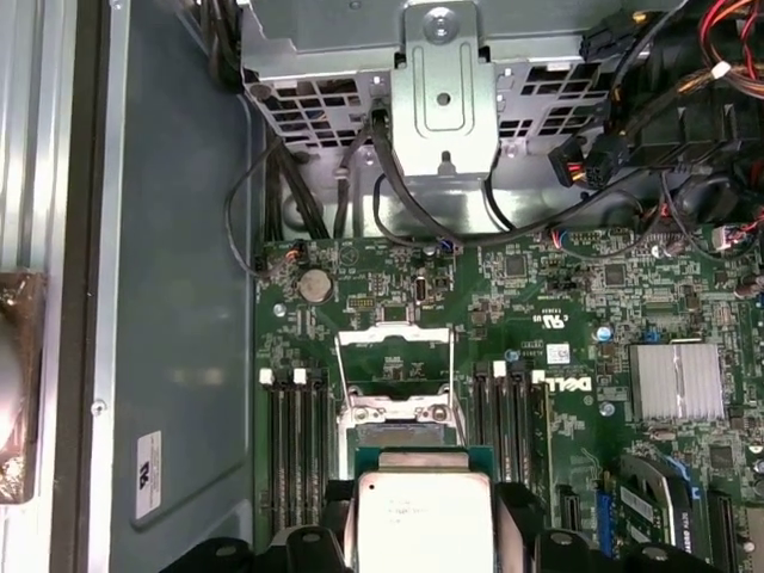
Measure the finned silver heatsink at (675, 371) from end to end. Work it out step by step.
Real span ≈ 4.2 cm
Endpoints: (674, 342), (679, 419)
Span in the image = √((679 − 674)² + (419 − 342)²) = 77 px
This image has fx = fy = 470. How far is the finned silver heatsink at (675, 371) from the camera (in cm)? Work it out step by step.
Depth = focal length × real span / span in the image = 470 × 4.2 / 77 = 25.6 cm
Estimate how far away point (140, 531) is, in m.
0.176
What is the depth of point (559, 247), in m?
0.269
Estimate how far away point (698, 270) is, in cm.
27.7
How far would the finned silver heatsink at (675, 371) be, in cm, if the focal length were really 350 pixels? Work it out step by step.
Depth = focal length × real span / span in the image = 350 × 4.2 / 77 = 19.1 cm
